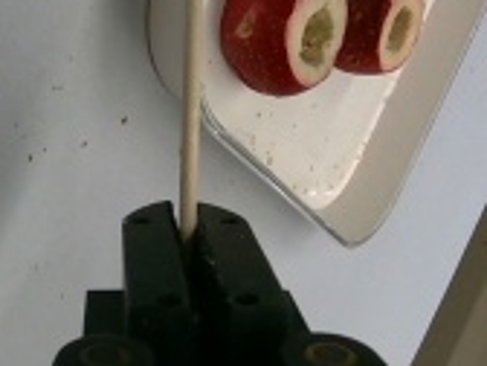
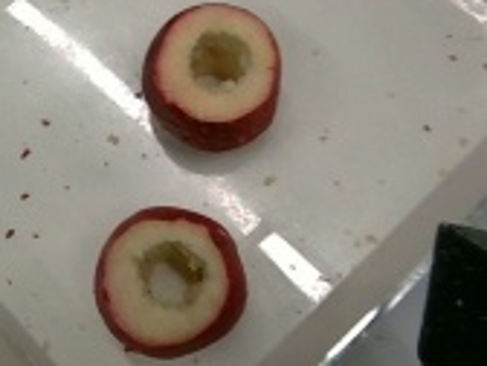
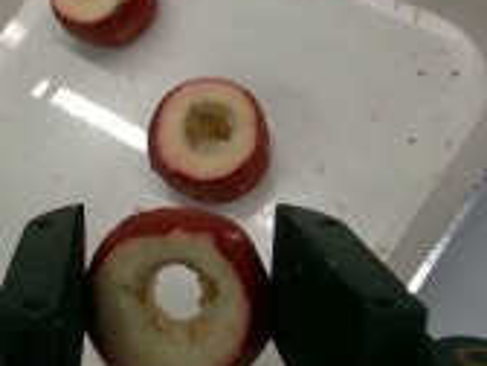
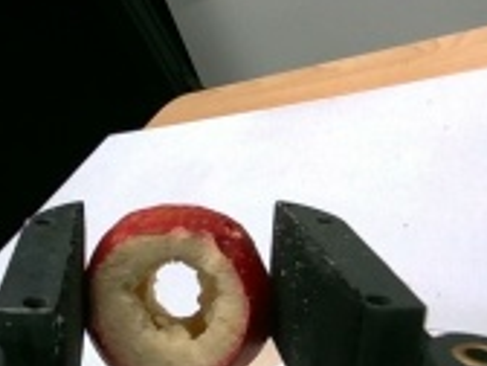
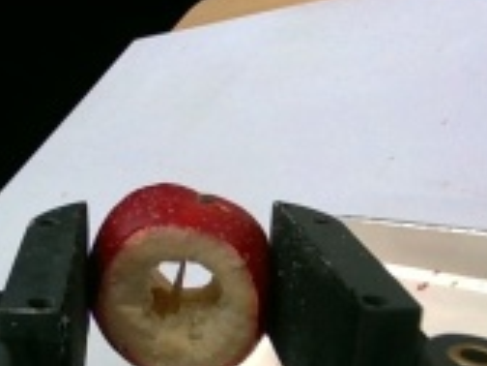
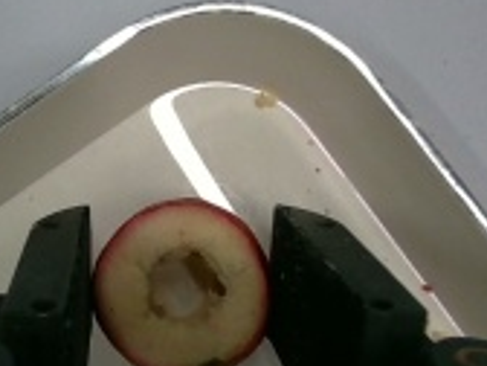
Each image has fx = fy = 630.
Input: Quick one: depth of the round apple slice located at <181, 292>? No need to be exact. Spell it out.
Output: nine centimetres
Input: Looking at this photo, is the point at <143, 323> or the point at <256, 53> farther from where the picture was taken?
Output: the point at <256, 53>
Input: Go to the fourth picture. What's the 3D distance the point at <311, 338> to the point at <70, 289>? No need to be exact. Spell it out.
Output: three centimetres
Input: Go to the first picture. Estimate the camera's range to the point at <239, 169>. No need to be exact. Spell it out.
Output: nineteen centimetres
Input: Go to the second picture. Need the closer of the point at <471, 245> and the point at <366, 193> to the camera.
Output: the point at <471, 245>
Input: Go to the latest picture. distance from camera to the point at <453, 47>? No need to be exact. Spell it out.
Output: thirteen centimetres
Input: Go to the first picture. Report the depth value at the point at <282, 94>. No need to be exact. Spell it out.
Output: sixteen centimetres
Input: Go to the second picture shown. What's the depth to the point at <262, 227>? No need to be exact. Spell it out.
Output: fourteen centimetres
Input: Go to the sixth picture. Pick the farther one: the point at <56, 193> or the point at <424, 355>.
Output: the point at <56, 193>
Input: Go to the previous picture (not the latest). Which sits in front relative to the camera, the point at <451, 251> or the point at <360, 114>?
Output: the point at <451, 251>
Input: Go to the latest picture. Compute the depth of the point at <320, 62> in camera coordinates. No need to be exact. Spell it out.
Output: eleven centimetres
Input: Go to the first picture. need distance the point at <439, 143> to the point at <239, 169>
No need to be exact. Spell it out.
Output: seventeen centimetres
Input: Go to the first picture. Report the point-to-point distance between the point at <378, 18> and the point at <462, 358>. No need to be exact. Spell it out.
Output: one hundred seventeen centimetres
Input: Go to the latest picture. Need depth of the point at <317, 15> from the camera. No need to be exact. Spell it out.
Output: thirteen centimetres
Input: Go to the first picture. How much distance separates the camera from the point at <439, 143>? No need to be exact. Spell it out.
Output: thirty-three centimetres
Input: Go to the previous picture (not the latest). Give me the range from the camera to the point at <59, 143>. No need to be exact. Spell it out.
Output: fifty-three centimetres
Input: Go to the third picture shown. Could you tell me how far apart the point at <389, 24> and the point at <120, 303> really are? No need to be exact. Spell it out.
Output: twelve centimetres
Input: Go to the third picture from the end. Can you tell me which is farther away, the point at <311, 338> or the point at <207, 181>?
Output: the point at <207, 181>
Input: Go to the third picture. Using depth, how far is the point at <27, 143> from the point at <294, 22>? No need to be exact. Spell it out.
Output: eight centimetres
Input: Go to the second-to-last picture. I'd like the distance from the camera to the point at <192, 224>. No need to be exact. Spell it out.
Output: eight centimetres
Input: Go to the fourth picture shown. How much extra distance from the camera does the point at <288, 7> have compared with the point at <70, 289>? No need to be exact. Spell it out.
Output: one hundred sixty-five centimetres
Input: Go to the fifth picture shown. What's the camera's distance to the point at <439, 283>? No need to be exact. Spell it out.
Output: twenty-four centimetres
